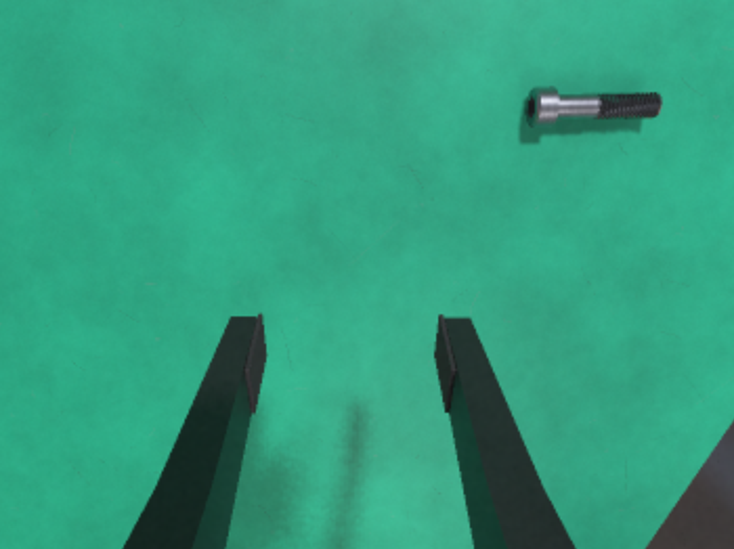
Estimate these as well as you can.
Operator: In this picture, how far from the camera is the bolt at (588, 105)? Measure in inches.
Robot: about 9.6 in
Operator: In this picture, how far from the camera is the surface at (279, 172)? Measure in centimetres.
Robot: about 26.2 cm
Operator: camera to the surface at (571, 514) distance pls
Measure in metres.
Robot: about 0.326 m
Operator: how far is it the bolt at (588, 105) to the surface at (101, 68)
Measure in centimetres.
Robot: about 22.7 cm
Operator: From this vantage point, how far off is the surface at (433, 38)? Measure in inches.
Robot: about 9.7 in
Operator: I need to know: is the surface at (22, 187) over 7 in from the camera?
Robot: yes
